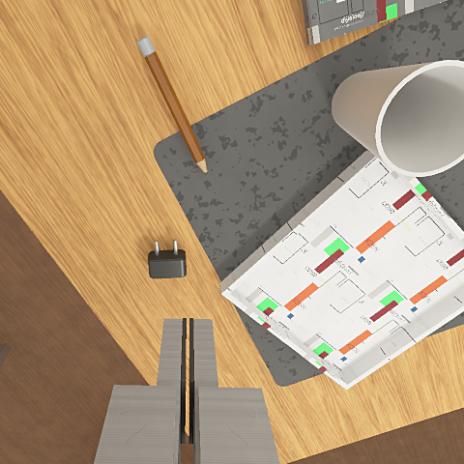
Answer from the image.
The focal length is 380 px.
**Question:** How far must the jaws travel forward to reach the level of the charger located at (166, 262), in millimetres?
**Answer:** About 233 mm.

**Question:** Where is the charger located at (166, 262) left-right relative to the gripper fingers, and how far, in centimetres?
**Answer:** 2.2 cm to the left or so.

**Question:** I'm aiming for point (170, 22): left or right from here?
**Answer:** From what I can see, left.

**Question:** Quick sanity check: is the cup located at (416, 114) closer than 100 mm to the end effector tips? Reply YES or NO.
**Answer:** NO

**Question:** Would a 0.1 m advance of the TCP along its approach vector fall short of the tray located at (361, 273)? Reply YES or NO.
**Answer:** YES

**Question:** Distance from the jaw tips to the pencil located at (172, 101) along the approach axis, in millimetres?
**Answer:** That'd be 232 mm.

